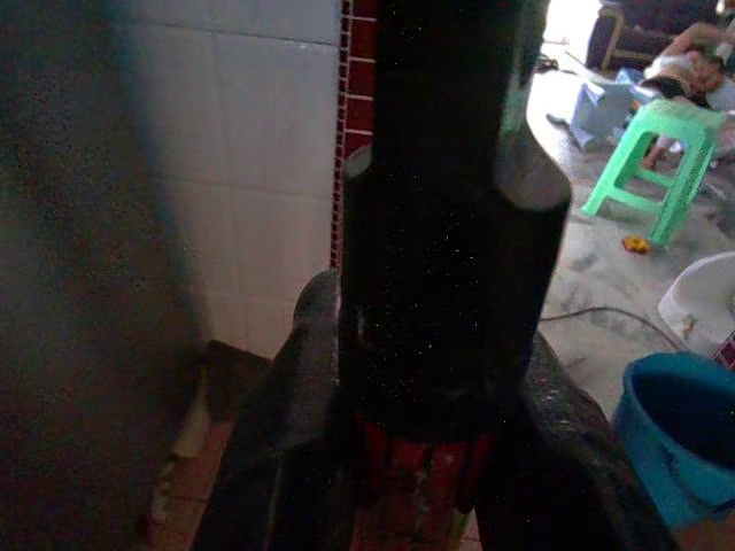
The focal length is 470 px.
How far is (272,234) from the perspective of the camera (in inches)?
32.52

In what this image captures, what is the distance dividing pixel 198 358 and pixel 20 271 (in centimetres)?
51.3

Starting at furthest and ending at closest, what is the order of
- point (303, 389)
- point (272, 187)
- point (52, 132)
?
point (272, 187)
point (52, 132)
point (303, 389)

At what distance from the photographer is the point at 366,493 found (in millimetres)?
68

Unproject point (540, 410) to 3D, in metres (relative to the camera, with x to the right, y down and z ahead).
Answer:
(0.022, 0.017, 0.060)

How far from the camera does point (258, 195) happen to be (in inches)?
30.73

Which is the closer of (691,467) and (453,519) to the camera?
(453,519)

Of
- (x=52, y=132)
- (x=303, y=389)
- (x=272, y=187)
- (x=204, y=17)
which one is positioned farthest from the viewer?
(x=272, y=187)

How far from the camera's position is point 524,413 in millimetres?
60

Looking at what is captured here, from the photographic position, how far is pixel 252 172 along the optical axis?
2.478 feet

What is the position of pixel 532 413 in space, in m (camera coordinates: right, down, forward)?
(0.020, 0.018, 0.060)

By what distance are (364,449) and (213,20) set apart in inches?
27.32

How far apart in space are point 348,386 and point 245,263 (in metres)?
0.847

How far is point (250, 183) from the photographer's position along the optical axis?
76.8 centimetres

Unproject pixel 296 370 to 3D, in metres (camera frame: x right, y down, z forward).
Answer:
(-0.010, 0.013, 0.065)

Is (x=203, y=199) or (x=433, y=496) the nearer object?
(x=433, y=496)

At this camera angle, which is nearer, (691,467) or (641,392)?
(691,467)

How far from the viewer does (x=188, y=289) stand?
2.957 ft

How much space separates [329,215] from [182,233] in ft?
0.929

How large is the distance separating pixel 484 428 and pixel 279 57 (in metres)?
0.669

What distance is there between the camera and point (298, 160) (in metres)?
0.727

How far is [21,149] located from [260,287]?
19.27 inches

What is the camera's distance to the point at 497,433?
63 mm
